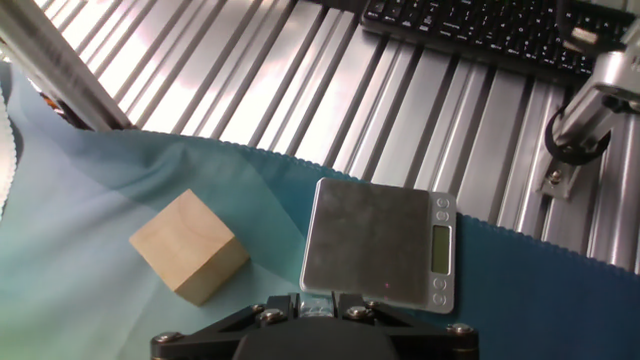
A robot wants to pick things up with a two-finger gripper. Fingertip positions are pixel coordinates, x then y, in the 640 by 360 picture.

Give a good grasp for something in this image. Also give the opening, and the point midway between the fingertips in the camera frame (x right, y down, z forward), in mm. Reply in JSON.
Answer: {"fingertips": [[156, 296], [234, 213]], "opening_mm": 89, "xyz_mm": [-104, 64, 374]}

